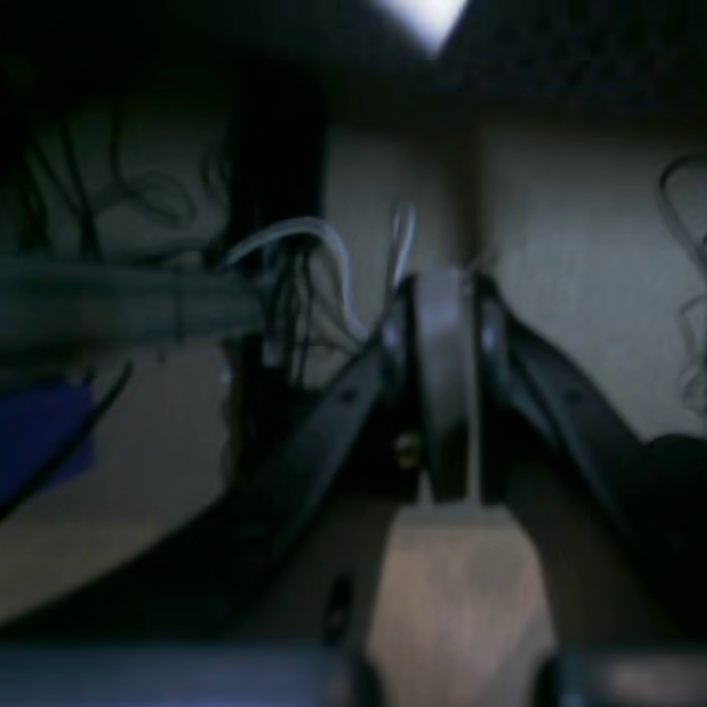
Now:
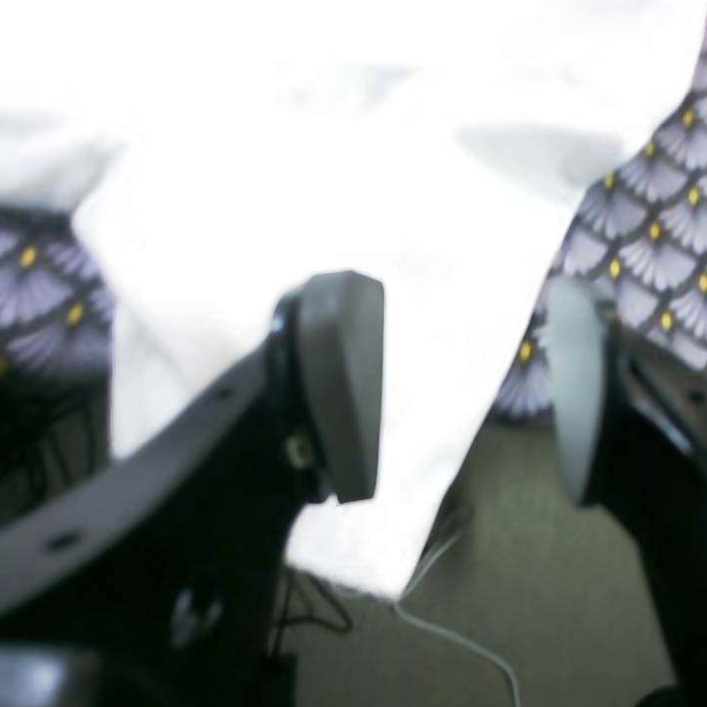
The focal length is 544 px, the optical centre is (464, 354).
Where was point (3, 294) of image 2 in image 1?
out of view
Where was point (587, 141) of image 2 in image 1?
out of view
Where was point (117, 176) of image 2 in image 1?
out of view
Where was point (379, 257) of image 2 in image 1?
out of view
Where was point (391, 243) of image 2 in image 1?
out of view
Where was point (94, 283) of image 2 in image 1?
out of view
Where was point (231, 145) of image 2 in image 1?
out of view
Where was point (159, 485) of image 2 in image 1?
on the gripper
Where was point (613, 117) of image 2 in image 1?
out of view
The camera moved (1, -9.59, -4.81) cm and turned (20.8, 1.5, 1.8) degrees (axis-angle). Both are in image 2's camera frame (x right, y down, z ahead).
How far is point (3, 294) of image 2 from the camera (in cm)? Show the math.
Match in image 1: out of view, so can't triangulate
Depth ≈ 18.5 cm
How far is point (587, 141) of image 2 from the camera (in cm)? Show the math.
Match in image 1: out of view, so can't triangulate
Depth ≈ 20.5 cm
